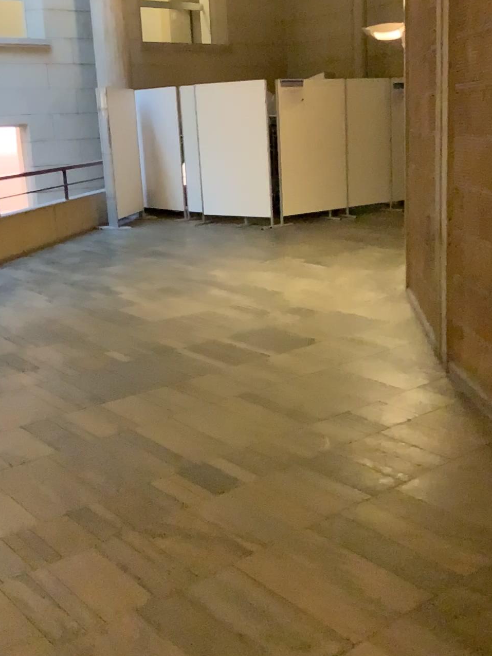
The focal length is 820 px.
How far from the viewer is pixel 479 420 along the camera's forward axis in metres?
3.96

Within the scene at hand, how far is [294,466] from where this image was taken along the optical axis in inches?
139

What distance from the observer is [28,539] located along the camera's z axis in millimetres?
3060

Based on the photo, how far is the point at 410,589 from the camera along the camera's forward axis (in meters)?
2.57

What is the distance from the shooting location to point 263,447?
375cm

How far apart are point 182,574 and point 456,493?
3.68 feet

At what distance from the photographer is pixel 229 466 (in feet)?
11.7

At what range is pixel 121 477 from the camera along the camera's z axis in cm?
352

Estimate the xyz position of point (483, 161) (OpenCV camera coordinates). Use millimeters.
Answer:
(1159, -811, 3933)

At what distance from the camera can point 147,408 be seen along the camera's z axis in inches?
170

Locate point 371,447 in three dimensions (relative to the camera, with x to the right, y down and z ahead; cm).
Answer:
(56, 53, 369)

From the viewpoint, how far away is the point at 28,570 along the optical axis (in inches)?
113

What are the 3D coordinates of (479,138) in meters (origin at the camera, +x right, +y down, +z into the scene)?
(1.15, -0.93, 3.97)

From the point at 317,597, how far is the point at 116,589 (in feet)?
2.13
